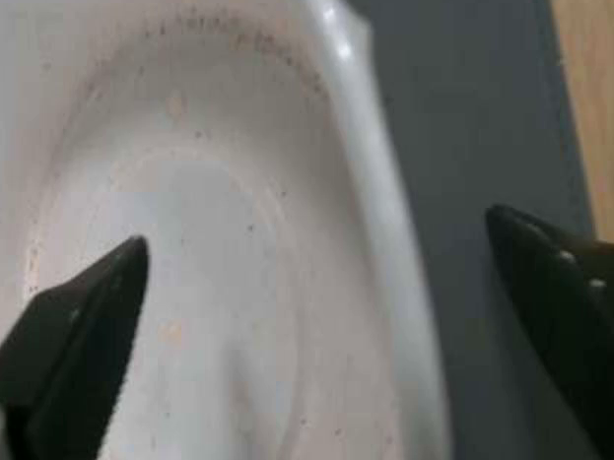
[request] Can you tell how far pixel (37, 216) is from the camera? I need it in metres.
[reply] 0.206
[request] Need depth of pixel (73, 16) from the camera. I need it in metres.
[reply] 0.182
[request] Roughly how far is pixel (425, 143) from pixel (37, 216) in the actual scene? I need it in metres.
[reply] 0.166
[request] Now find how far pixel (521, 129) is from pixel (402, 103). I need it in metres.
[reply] 0.039
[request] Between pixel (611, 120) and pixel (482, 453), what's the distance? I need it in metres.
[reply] 0.090
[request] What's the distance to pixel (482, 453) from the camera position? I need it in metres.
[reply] 0.170
